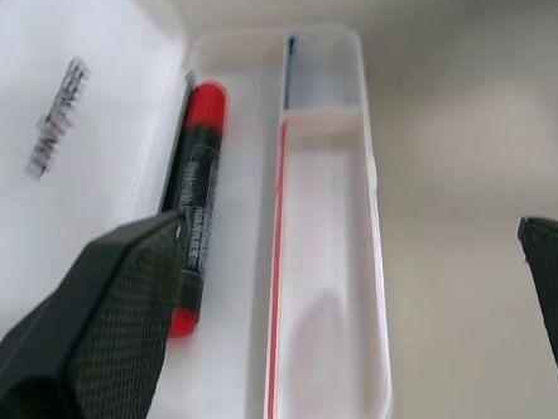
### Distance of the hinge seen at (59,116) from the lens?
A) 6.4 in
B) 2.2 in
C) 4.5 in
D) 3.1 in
A

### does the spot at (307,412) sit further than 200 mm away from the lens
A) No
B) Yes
A

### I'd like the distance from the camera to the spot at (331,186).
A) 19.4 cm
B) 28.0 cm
A

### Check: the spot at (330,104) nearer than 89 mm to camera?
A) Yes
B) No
B

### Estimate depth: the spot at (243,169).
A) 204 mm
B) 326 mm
A

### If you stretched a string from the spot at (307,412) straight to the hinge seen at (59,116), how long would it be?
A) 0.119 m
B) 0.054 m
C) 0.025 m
A

